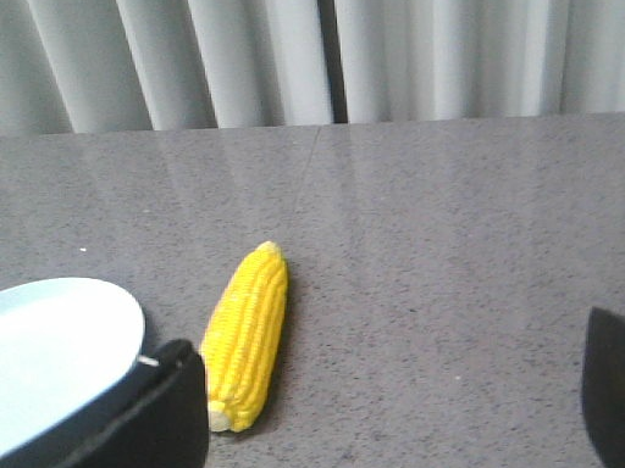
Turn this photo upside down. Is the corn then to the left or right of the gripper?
Right
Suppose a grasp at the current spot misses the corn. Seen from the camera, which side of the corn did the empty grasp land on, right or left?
Right
